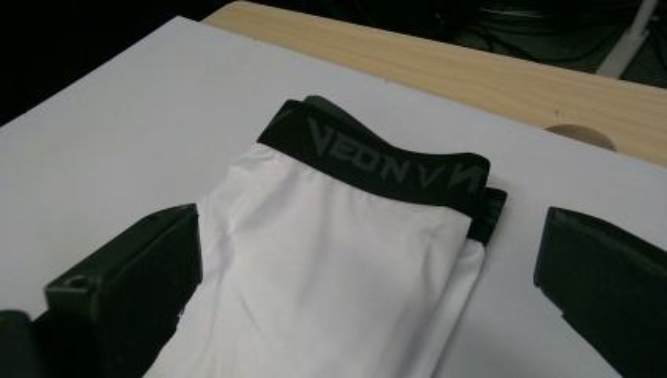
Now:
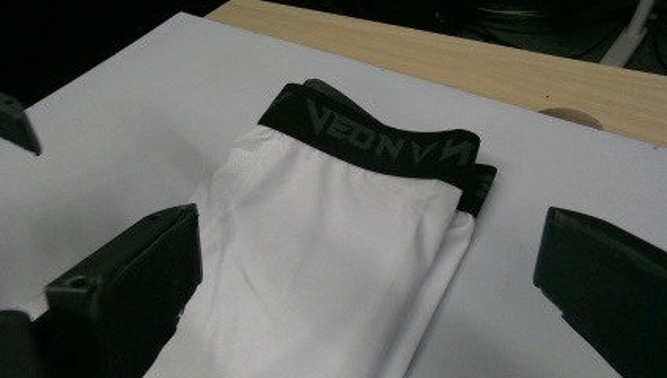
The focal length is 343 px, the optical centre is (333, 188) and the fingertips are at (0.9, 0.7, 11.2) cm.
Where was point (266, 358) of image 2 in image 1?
out of view
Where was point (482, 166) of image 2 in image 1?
[491, 189]
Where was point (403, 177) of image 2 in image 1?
[409, 202]
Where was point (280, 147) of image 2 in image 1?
[281, 167]
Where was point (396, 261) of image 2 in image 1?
[403, 293]
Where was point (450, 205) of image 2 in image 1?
[459, 234]
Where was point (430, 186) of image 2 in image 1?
[438, 214]
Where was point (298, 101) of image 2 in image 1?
[299, 119]
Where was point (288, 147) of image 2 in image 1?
[289, 168]
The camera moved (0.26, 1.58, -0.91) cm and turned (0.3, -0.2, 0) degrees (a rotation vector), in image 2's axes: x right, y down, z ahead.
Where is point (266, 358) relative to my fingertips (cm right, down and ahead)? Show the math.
Match in image 1: out of view, so can't triangulate
Depth by eye ~ 17.5 cm
Right of the camera = (x - centre x) * depth / focal length = (266 - 333) * 17.5 / 343 = -3.4 cm
Down from the camera = (y - centre y) * depth / focal length = (358 - 188) * 17.5 / 343 = 8.7 cm
From the fingertips = (right, down, depth) - fingertips = (-3.4, 8.7, 17.5) - (0.9, 0.7, 11.2) = (-4.3, 8.0, 6.3) cm
If I closed now, would that point be between the fingertips? no
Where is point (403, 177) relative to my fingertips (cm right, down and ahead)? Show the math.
Match in image 1: (409, 202)
Lens distortion: small
With the camera's turn undone = (409, 202) rotated by (-0.3, 0.2, 0) degrees = (410, 204)
Disparity in y = 204 - 177 = 27 px
Pixels from centre = 204 - 188 = 16 px
Depth = (focal length * move down - pixels from centre * move ahead) / disparity = (343 * 1.58 - 16 * (-0.91)) / 27 = (541.94 - (-14.56)) / 27 = 556.5 / 27 = 20.6 cm
Right of the camera = (x - centre x) * depth / focal length = (403 - 333) * 20.6 / 343 = 4.2 cm
Down from the camera = (y - centre y) * depth / focal length = (177 - 188) * 20.6 / 343 = -0.7 cm
From the fingertips = (right, down, depth) - fingertips = (4.2, -0.7, 20.6) - (0.9, 0.7, 11.2) = (3.3, -1.4, 9.4) cm
If I closed now, would that point be between the fingertips? no
